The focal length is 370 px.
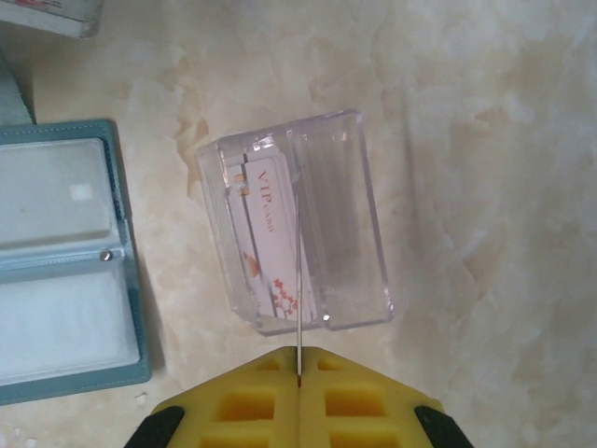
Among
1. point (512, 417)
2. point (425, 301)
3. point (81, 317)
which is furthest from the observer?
point (512, 417)

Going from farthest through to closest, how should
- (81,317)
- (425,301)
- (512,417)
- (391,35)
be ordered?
(512,417), (425,301), (391,35), (81,317)

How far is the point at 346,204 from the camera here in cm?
23.0

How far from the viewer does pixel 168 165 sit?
217 millimetres

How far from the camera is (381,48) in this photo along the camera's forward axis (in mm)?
222

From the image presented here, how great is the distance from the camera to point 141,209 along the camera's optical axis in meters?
0.218

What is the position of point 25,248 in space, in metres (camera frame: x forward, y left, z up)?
(0.204, 0.154, -0.012)

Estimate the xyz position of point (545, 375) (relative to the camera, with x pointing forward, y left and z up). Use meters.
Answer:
(0.268, -0.182, -0.109)

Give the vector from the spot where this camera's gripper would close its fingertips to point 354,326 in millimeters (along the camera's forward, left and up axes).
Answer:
(147, -36, -29)

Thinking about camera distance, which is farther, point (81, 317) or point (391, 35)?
point (391, 35)

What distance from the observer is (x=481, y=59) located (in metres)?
0.230

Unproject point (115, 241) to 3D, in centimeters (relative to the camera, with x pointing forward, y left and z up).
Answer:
(21.3, 10.7, -0.8)

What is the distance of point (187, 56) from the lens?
0.209m

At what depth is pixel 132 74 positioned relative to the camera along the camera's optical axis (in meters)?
0.207

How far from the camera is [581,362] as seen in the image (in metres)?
0.271

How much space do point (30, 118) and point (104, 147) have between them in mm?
42

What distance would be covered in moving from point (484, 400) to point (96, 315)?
0.876 ft

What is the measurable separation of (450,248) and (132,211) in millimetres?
204

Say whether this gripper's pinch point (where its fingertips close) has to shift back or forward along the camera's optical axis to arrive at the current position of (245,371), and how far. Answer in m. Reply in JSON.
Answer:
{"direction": "back", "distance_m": 0.017}

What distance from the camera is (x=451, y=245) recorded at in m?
0.245

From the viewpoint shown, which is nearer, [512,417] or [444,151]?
[444,151]

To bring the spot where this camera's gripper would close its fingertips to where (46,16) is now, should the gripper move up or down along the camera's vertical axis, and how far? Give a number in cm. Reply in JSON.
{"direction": "up", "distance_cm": 10.9}

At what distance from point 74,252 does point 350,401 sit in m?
0.196

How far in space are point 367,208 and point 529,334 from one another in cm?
15.4

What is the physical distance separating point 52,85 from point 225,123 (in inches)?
3.82

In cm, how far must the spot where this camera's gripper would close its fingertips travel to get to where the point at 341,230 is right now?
14.4
